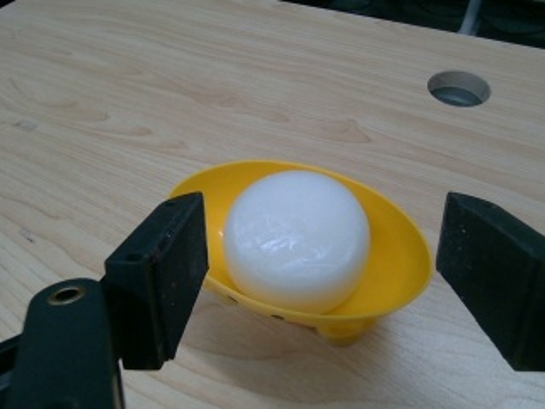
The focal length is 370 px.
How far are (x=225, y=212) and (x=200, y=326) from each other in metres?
0.06

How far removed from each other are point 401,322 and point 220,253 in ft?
0.33

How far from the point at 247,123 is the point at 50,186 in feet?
0.51

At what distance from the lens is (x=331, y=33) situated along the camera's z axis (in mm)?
373

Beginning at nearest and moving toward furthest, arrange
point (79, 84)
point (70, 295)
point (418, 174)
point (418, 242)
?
point (70, 295) → point (418, 242) → point (418, 174) → point (79, 84)

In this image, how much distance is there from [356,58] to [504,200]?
0.19m

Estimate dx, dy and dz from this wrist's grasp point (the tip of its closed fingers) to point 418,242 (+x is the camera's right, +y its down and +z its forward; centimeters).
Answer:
(4.9, 1.0, 4.8)

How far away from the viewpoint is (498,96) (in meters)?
0.29

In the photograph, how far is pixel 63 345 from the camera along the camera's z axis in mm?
56

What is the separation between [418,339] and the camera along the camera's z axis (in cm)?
18.4

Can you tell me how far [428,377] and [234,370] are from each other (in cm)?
9.5

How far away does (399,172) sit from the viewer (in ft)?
0.83

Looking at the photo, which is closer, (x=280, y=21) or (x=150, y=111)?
(x=150, y=111)

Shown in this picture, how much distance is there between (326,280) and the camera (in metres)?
0.15

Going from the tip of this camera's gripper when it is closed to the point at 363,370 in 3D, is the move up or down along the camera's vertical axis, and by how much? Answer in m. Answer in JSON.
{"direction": "down", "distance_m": 0.075}

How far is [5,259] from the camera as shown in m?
0.24

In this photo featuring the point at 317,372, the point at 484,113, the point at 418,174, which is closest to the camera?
the point at 317,372

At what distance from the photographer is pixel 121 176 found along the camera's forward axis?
0.28m

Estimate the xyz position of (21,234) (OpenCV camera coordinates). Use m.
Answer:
(-0.168, 0.020, 0.256)

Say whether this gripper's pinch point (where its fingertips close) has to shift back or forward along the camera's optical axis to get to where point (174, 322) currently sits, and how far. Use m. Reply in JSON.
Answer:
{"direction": "back", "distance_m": 0.032}

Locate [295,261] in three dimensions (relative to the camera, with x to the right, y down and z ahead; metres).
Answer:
(0.009, 0.023, 0.149)

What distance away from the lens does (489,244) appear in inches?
3.18

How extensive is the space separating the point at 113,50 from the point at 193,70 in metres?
0.10

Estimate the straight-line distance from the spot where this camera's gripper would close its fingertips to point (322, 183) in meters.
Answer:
0.06

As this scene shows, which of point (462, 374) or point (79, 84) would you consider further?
point (79, 84)

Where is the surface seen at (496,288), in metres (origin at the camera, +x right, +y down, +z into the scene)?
(0.049, 0.019, 0.078)

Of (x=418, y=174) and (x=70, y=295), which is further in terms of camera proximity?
(x=418, y=174)
